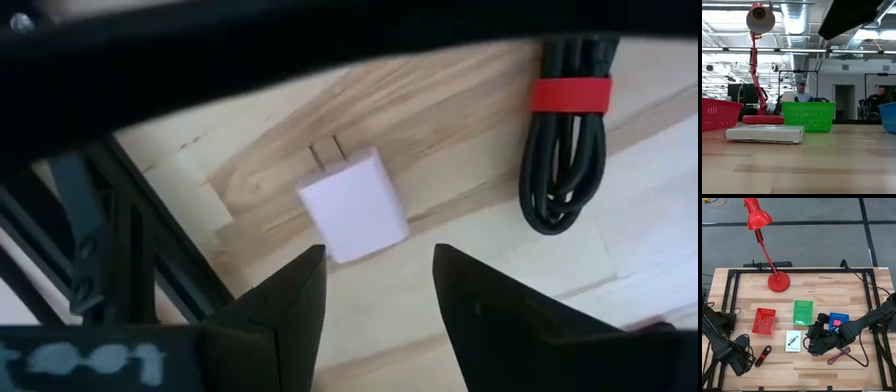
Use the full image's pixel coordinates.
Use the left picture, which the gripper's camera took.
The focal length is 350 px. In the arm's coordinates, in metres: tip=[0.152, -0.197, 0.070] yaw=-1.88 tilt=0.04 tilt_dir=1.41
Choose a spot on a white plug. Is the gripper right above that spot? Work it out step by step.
White plug: at (354, 204)
Going straight down, the gripper lands at: (377, 193)
Gap right in the image ≈ -0.011 m
Gap up in the image ≈ -0.005 m
Image right, in the arm's axes = (cos(yaw), sin(yaw)) = (cos(-1.88), sin(-1.88)) = (-0.304, -0.953)
Image up, in the arm's axes = (-sin(yaw), cos(yaw)) = (0.953, -0.304)
Move = gap right · image right + gap up · image up = -0.011 · (-0.304, -0.953) + (-0.005) · (0.953, -0.304) = (-0.001, 0.012) m
Goal = tip + move = (0.152, -0.197) + (-0.001, 0.012) = (0.151, -0.185) m
Distance to move = √((-0.001)² + 0.012²) = 0.012 m
Lined up (within 0.02 m)? 0.012 < 0.02, so yes
